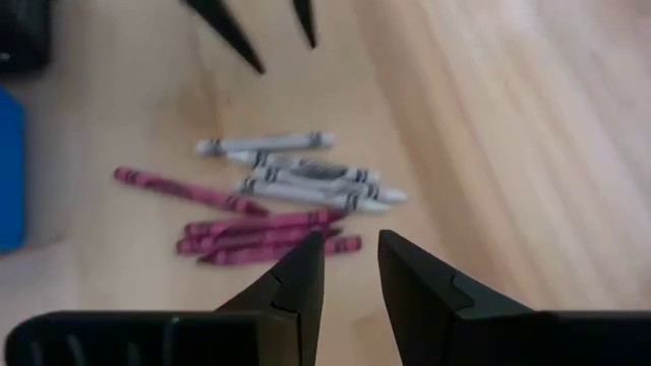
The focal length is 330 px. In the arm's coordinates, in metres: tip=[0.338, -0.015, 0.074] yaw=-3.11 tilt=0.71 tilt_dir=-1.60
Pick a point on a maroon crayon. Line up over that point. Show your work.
Maroon crayon: pixel (321, 217)
Spot straight below the gripper: (334, 266)
Error right in the picture ≈ -0.007 m
Error up in the picture ≈ 0.026 m
Picture right, in the arm's axes = (cos(yaw), sin(yaw)) = (cos(-3.11), sin(-3.11)) = (-1.000, -0.032)
Picture up, in the arm's axes = (-sin(yaw), cos(yaw)) = (0.032, -1.000)
Move = error right × picture right + error up × picture up = -0.007 × (-1.000, -0.032) + 0.026 × (0.032, -1.000) = (0.008, -0.026) m
Target = tip + move = (0.338, -0.015) + (0.008, -0.026) = (0.346, -0.041) m
Length of the move = √(0.008² + (-0.026)²) = 0.027 m
Lined up before moving (within 0.02 m)? 0.027 ≥ 0.02, so no
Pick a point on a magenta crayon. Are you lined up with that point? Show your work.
Magenta crayon: pixel (143, 179)
Spot straight below the gripper: (334, 266)
Error right in the picture ≈ -0.111 m
Error up in the picture ≈ 0.047 m
Picture right, in the arm's axes = (cos(yaw), sin(yaw)) = (cos(-3.11), sin(-3.11)) = (-1.000, -0.032)
Picture up, in the arm's axes = (-sin(yaw), cos(yaw)) = (0.032, -1.000)
Move = error right × picture right + error up × picture up = -0.111 × (-1.000, -0.032) + 0.047 × (0.032, -1.000) = (0.113, -0.043) m
Target = tip + move = (0.338, -0.015) + (0.113, -0.043) = (0.451, -0.058) m
Length of the move = √(0.113² + (-0.043)²) = 0.121 m
Lined up (within 0.02 m)? 0.121 ≥ 0.02, so no
